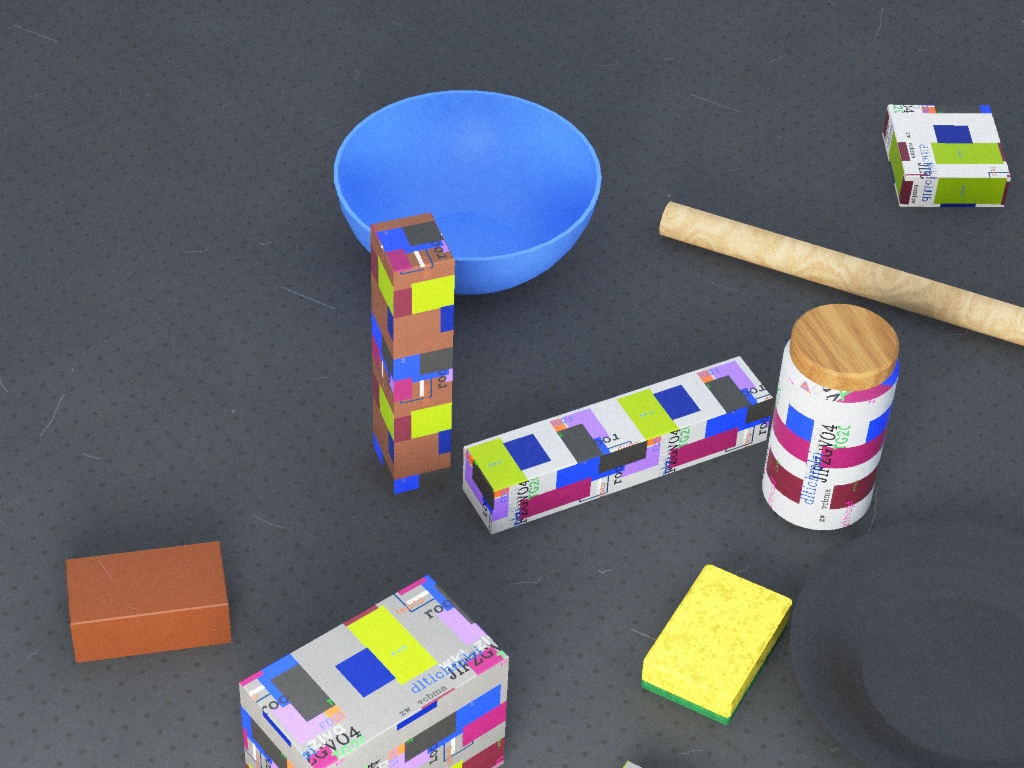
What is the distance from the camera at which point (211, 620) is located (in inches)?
51.86

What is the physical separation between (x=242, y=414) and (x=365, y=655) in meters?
0.309

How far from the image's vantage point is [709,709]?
1.302 meters

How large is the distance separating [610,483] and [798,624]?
0.163m

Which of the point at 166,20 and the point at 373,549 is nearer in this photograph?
the point at 373,549

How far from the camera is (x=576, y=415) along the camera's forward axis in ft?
4.671

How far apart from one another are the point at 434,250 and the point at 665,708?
300mm

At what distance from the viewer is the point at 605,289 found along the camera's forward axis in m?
1.570

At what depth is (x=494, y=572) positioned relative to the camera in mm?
1382

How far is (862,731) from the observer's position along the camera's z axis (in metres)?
1.288

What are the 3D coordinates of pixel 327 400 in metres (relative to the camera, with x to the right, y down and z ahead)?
(-0.122, 0.011, 1.483)

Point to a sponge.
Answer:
(716, 644)

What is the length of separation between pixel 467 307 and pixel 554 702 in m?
0.343

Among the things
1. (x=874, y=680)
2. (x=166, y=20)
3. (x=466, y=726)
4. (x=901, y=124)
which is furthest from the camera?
(x=166, y=20)

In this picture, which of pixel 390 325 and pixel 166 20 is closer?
pixel 390 325

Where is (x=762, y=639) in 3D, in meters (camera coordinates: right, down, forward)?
(0.147, 0.150, 1.319)

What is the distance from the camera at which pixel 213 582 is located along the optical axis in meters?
1.321

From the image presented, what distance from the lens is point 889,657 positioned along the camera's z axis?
1.340 metres
